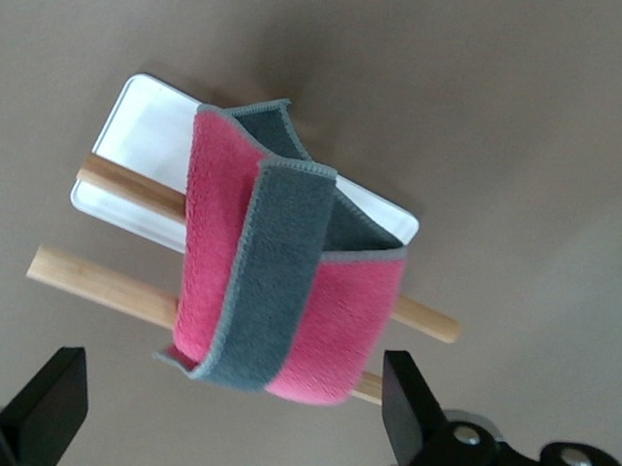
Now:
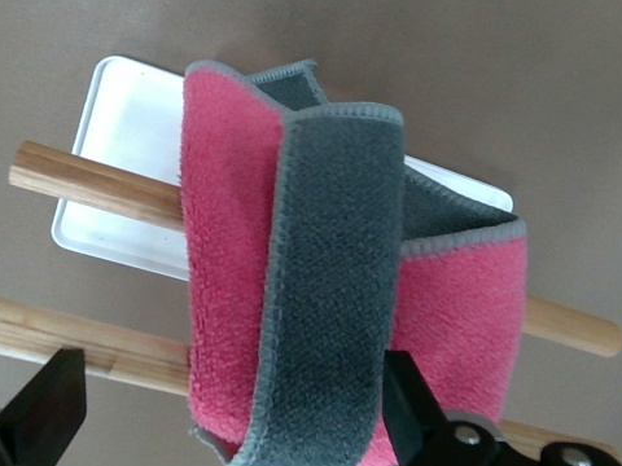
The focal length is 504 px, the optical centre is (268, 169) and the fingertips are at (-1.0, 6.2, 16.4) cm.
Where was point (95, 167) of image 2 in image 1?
[133, 176]
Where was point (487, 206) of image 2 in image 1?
[388, 232]
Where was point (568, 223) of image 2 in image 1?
[455, 244]
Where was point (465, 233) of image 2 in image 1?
[364, 252]
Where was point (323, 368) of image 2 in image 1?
[260, 324]
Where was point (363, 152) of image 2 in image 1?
[307, 195]
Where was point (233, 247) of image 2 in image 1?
[215, 242]
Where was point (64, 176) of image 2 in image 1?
[111, 179]
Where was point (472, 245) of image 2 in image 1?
[367, 260]
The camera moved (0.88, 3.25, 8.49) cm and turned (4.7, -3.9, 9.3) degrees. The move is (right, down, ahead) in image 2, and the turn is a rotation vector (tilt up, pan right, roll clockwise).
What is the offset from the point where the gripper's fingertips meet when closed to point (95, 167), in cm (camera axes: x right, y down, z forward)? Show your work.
Match in image 1: (133, 176)
Lens distortion: small
Corrected for the turn = (133, 176) rotated by (-4.7, 3.9, -9.3) degrees = (175, 236)
Disparity in x = 175 - 95 = 80 px
Pixels from centre = 175 - 268 = -93 px
Depth = (focal length * move right - pixels from centre * move ahead) / disparity = (504 * 0.88 - (-93) * 8.49) / 80 = (443.52 - (-789.57)) / 80 = 1233.09 / 80 = 15.4 cm
Right of the camera = (x - centre x) * depth / focal length = (95 - 268) * 15.4 / 504 = -5.3 cm
Down from the camera = (y - centre y) * depth / focal length = (167 - 169) * 15.4 / 504 = -0.1 cm
From the fingertips = (right, down, depth) - fingertips = (-5.3, -0.1, 15.4) - (-1.0, 6.2, 16.4) = (-4.3, -6.3, -1.0) cm
Between the fingers? no
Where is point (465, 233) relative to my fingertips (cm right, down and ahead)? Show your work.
Match in image 1: (364, 252)
Lens distortion: small
Corrected for the turn = (364, 252) rotated by (-4.7, 3.9, -9.3) degrees = (418, 277)
Disparity in x = 418 - 465 = -47 px
Pixels from centre = 418 - 268 = 150 px
Depth = (focal length * move right - pixels from centre * move ahead) / disparity = (504 * 0.88 - 150 * 8.49) / (-47) = (443.52 - 1273.5) / (-47) = -829.98 / (-47) = 17.7 cm
Right of the camera = (x - centre x) * depth / focal length = (465 - 268) * 17.7 / 504 = 6.9 cm
Down from the camera = (y - centre y) * depth / focal length = (233 - 169) * 17.7 / 504 = 2.2 cm
From the fingertips = (right, down, depth) - fingertips = (6.9, 2.2, 17.7) - (-1.0, 6.2, 16.4) = (7.9, -4.0, 1.3) cm
Between the fingers? no
